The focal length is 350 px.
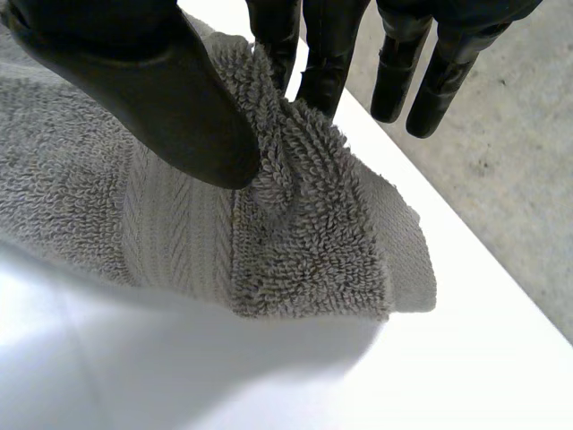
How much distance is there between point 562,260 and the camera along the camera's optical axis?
1.550ft

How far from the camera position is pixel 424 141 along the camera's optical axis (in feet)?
1.871

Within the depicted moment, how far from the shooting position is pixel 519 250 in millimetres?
503

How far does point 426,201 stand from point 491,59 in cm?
22.1

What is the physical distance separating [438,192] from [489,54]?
0.687 feet

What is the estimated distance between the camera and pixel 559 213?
1.541 ft

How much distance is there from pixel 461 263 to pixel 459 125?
22.3 cm

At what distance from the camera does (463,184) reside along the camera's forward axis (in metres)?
0.541

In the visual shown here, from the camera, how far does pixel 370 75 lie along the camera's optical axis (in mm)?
616

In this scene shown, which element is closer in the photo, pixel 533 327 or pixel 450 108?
pixel 533 327

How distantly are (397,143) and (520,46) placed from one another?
0.690ft

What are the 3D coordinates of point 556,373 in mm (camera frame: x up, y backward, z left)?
(-177, -385, -301)

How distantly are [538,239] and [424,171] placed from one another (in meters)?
0.185

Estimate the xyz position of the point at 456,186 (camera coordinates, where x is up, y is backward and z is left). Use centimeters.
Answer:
(3.9, -54.8, -26.9)

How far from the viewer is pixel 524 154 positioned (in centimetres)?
48.7

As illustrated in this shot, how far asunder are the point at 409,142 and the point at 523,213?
0.647ft

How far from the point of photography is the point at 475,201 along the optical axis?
0.533 meters

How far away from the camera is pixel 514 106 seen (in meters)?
0.488

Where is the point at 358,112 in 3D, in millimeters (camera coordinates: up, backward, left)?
(169, -598, -127)
